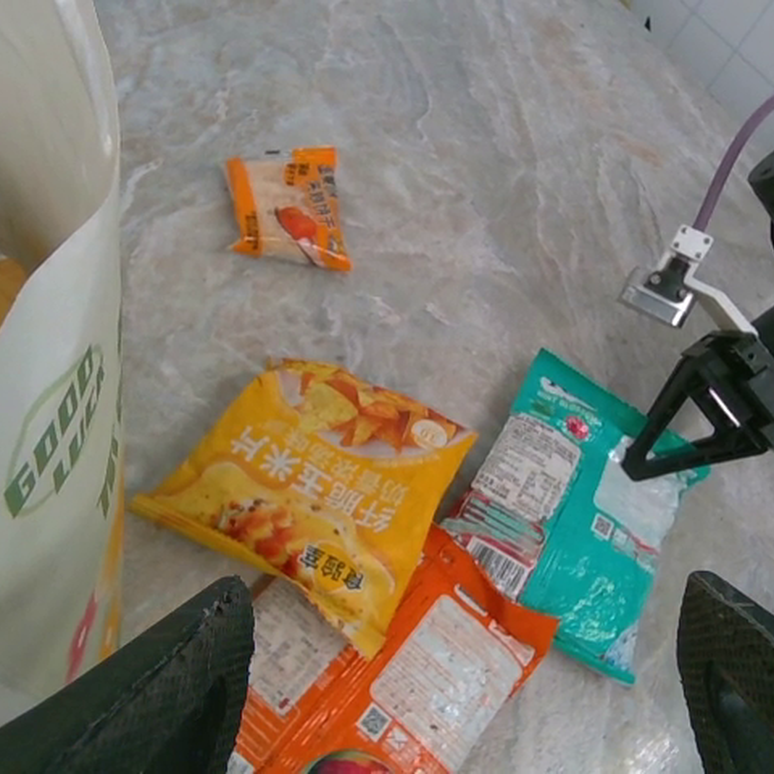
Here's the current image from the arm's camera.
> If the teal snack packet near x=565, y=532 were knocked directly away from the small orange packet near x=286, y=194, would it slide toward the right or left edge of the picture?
right
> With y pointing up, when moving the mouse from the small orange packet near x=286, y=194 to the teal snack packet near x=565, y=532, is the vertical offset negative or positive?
negative
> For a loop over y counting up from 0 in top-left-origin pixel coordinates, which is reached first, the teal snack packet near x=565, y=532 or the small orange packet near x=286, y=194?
the small orange packet
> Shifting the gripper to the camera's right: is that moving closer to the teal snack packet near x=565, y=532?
yes
